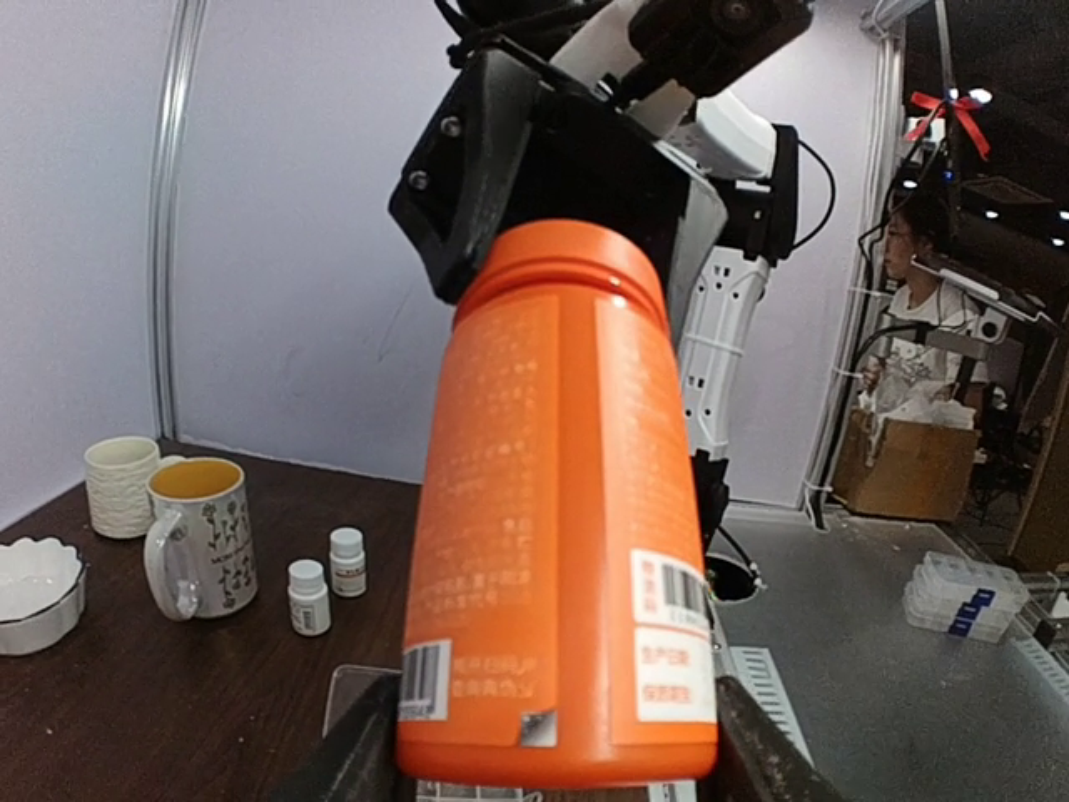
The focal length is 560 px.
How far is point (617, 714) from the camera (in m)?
0.064
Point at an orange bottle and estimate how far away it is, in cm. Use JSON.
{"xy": [558, 652], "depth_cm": 6.8}
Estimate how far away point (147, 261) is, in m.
0.696
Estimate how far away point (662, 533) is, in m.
0.083
